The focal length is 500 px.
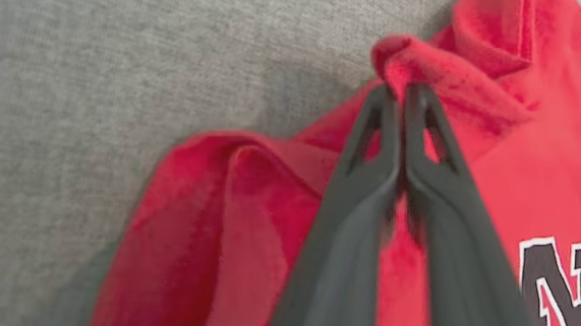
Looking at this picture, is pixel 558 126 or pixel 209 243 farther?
pixel 558 126

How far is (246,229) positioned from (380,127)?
3.6cm

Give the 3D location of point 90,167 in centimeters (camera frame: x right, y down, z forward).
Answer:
(-3.6, 0.0, 10.0)

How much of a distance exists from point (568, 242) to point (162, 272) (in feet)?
0.596

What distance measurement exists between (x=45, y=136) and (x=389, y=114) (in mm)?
62

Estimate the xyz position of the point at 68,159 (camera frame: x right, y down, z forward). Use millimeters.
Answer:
(-39, -1, 98)

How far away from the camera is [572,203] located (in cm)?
21.3

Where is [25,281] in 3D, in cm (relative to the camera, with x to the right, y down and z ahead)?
(-4.4, 1.9, 9.7)

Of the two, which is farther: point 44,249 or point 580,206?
point 580,206

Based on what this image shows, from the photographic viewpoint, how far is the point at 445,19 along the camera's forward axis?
0.159 m

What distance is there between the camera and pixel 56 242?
0.099 meters

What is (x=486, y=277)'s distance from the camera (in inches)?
2.54

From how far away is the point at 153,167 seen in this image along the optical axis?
0.107 m

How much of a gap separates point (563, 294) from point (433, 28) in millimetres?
135

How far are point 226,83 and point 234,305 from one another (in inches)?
1.81

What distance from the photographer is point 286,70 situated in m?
0.123

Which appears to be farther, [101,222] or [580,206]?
[580,206]

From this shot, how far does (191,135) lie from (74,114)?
0.073 ft

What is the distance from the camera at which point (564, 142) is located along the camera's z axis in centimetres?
20.5

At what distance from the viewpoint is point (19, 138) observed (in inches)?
3.68

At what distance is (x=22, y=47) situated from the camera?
3.61 inches
